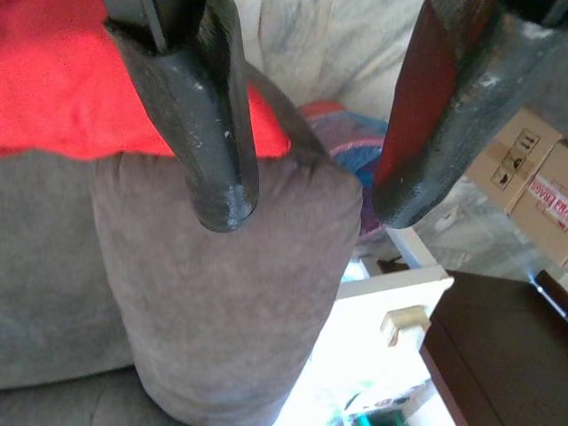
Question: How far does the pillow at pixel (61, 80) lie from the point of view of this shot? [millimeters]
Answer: 234

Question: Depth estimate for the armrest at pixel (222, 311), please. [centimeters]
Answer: 35.6

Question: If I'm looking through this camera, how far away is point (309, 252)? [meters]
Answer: 0.327

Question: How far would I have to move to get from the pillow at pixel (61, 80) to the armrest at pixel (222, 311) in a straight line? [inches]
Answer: 9.5

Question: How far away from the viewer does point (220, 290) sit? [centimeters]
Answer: 33.5

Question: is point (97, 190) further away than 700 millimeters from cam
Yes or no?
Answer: no

